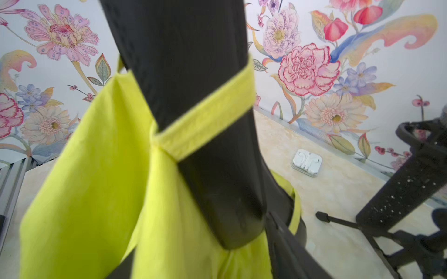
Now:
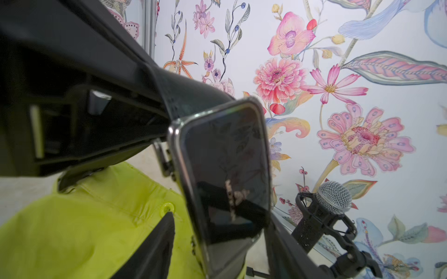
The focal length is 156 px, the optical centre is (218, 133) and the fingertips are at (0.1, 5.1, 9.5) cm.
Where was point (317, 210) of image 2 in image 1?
[439, 136]
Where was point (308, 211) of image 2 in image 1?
[422, 140]
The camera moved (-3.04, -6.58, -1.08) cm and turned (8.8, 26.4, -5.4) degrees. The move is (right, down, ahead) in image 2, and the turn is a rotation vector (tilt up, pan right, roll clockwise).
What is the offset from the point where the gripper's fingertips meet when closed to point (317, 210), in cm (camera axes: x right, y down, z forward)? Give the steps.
In image 1: (439, 136)
Lens distortion: small, but non-square pixels can throw off triangulation
Estimated depth: about 27.4 cm
Right of the camera: about 17.4 cm
Down from the camera: about 12.6 cm
Offset = (right, down, depth) - fingertips = (17.4, 12.6, 27.4) - (0.1, 5.1, 9.5) = (17.3, 7.5, 17.9) cm
Between the fingers? no
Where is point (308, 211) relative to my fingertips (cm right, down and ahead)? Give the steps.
In image 1: (422, 140)
Lens distortion: small, but non-square pixels can throw off triangulation
Estimated depth: about 27.3 cm
Right of the camera: about 15.8 cm
Down from the camera: about 12.7 cm
Offset = (right, down, depth) - fingertips = (15.8, 12.7, 27.3) - (0.1, 5.1, 9.5) = (15.7, 7.6, 17.8) cm
Between the fingers? no
